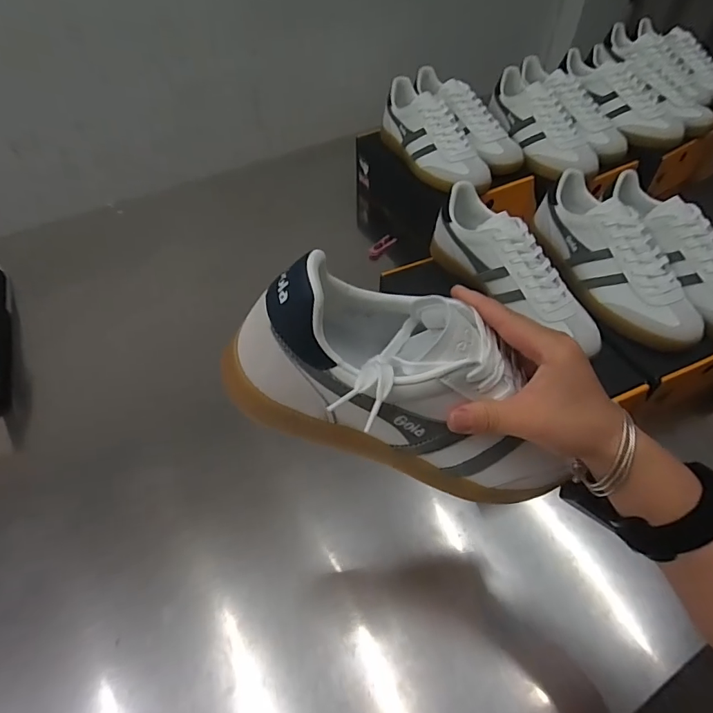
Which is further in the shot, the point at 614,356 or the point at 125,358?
the point at 125,358

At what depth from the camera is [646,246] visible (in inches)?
23.36

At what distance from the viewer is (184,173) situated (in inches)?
90.61

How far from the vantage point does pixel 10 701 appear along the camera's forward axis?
3.535 ft

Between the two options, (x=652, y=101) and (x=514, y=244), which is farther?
(x=652, y=101)

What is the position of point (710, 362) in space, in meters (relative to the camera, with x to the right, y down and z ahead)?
(0.448, 0.007, 0.587)

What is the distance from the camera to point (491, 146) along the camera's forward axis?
2.710ft

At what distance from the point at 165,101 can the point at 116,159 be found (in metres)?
0.357

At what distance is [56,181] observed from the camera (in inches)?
83.41

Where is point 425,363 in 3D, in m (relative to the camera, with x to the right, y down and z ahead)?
(0.038, 0.004, 0.258)

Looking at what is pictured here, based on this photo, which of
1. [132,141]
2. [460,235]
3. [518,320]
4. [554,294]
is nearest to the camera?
[518,320]

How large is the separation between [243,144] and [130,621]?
2019 millimetres

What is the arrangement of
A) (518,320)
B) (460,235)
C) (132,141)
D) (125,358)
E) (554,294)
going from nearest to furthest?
(518,320) → (554,294) → (460,235) → (125,358) → (132,141)

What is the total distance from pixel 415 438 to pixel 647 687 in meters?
0.418

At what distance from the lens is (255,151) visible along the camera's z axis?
7.453 feet

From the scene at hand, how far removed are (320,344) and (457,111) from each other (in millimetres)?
784

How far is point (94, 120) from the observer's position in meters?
2.115

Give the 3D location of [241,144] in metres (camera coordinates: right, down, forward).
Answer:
(-0.561, -1.035, 2.257)

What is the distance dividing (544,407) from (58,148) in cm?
248.3

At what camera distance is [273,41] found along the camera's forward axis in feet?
6.863

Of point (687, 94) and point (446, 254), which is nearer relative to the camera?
point (446, 254)

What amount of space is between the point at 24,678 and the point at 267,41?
240.9 centimetres

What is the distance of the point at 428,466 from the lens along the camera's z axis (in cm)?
30.7
